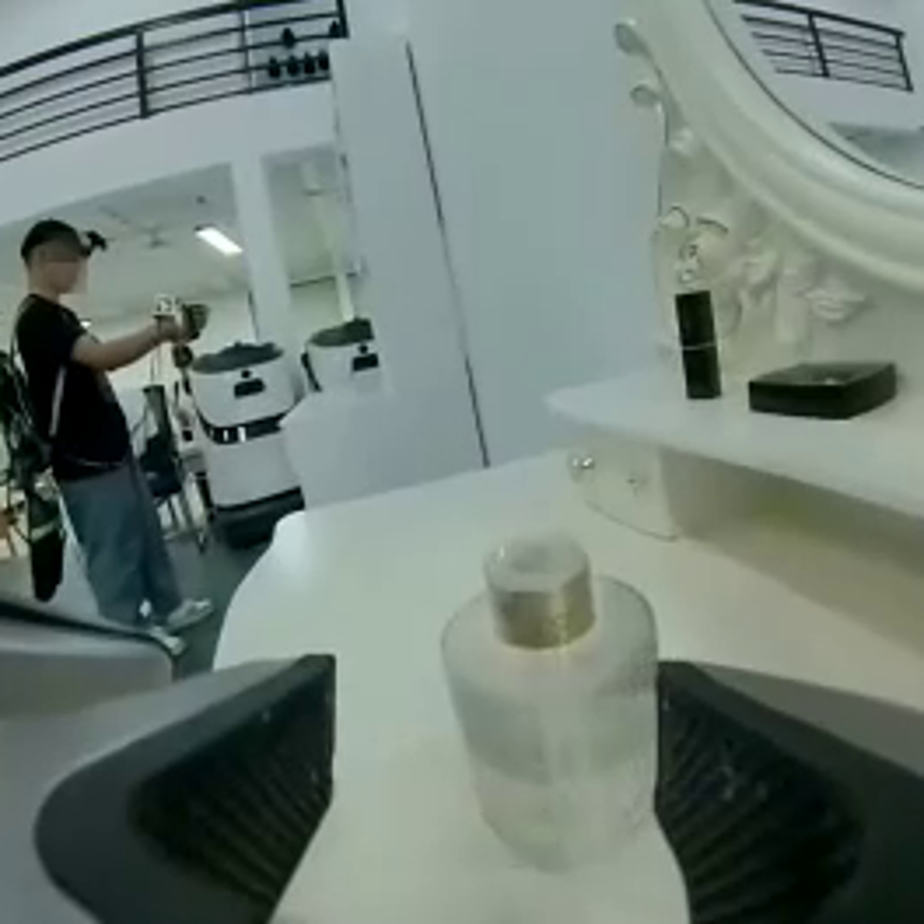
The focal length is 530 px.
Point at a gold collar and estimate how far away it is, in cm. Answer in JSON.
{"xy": [540, 603], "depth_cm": 13.8}
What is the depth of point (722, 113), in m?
0.33
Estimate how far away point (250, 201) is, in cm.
321.4
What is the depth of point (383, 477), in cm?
165.5
